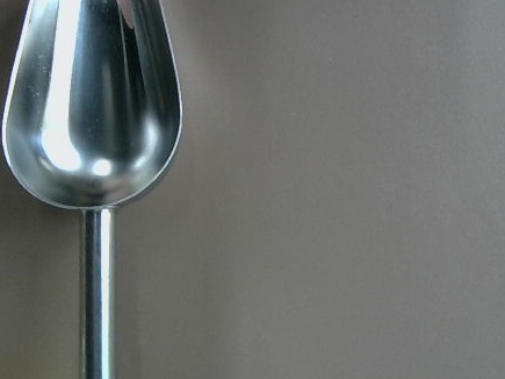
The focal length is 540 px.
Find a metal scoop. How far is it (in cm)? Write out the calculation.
Position in the image: (92, 127)
Endpoints: (6, 157), (147, 188)
Size in the image = √((147 - 6)² + (188 - 157)²) = 144 px
Actual size ≈ 7.7 cm
Depth = focal length × actual size / size in the image = 540 × 7.7 / 144 = 28.9 cm
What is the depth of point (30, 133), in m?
0.298
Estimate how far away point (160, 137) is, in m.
0.304
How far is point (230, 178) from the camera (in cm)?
32.7
